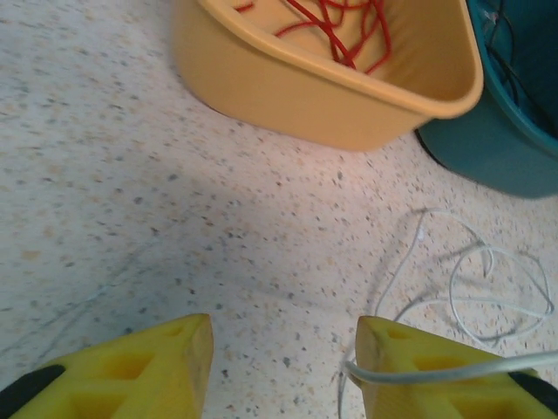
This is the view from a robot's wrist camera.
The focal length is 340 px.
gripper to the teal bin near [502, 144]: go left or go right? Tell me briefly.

The teal bin is positioned to the gripper's right.

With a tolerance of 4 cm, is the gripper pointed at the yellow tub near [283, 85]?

no

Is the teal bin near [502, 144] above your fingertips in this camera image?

Yes.

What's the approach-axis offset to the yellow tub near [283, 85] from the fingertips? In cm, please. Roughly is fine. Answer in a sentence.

Only counting the approach direction, the yellow tub near [283, 85] is forward of the fingertip plane by 8 cm.

